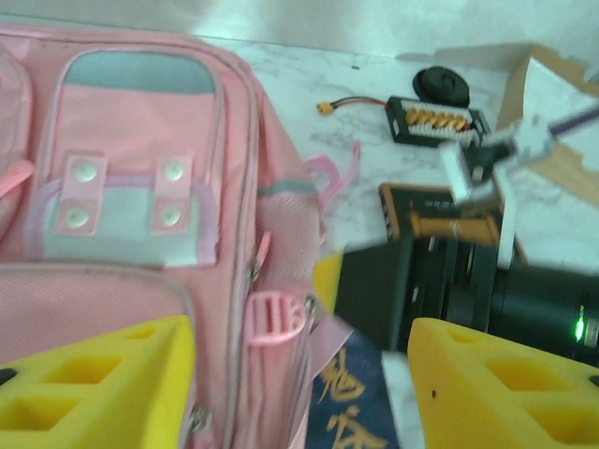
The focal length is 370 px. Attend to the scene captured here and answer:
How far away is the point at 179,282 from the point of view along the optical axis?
234 millimetres

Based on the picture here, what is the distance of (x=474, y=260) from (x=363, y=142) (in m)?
0.308

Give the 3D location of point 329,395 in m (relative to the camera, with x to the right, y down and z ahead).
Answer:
(0.024, 0.131, 0.277)

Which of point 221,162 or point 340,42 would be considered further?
point 340,42

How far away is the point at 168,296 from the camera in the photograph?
22.8 cm

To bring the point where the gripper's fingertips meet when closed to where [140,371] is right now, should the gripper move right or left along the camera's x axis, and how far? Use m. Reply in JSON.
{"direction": "left", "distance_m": 0.030}

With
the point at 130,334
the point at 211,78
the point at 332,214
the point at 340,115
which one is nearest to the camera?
the point at 130,334

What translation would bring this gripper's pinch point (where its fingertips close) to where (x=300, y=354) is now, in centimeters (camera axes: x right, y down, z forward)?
(0.1, 5.4, 13.7)

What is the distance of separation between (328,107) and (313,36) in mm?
123

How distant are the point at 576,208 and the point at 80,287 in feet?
1.882

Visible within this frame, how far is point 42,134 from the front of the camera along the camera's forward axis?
10.26 inches

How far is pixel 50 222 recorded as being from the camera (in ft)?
0.766

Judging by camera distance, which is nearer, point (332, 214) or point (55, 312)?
point (55, 312)

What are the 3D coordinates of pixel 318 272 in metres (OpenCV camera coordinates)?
(0.011, 0.027, 0.200)

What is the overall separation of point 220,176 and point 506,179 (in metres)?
0.183

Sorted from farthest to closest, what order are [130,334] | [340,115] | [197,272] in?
[340,115] → [197,272] → [130,334]

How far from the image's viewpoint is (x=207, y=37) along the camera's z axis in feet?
1.548

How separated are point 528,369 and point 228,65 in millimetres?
296

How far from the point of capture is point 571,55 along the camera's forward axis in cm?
61.6

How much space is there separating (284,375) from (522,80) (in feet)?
1.828

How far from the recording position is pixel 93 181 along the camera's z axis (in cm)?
24.7

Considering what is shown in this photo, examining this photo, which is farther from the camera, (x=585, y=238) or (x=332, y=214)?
(x=585, y=238)

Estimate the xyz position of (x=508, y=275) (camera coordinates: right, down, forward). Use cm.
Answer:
(9.3, 2.3, 16.2)

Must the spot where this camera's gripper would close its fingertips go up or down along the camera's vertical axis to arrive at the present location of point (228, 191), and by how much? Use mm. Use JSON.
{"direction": "up", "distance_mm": 52}

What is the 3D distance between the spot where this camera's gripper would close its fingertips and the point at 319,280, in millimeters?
103

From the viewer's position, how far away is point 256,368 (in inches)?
8.82

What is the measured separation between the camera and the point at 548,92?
559mm
